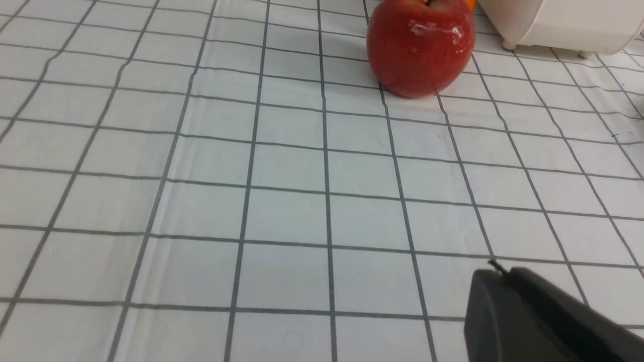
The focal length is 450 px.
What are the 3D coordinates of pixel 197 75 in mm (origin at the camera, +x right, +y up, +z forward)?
(-94, 82, 338)

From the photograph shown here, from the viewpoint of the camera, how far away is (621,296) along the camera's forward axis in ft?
0.841

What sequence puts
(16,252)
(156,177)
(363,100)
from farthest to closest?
(363,100)
(156,177)
(16,252)

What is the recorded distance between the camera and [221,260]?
0.227 metres

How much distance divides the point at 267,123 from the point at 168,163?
0.243ft

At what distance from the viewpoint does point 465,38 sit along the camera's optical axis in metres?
0.322

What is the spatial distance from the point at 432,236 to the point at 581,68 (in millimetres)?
300

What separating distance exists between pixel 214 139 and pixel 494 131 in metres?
0.210

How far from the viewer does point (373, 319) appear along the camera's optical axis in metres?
0.217

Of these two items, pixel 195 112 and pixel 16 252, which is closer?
pixel 16 252

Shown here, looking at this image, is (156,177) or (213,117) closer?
(156,177)

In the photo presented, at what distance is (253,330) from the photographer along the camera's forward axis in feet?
0.669

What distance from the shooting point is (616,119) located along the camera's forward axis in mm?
392

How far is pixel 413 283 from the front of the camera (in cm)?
23.5

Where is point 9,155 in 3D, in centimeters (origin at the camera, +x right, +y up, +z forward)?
(-17.5, 1.8, 25.4)

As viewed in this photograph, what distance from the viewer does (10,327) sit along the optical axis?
188 millimetres

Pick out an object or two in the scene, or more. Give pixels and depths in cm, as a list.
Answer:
- red apple [420,48]: 31.6 cm

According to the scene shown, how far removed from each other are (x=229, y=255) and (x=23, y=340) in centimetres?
9.1
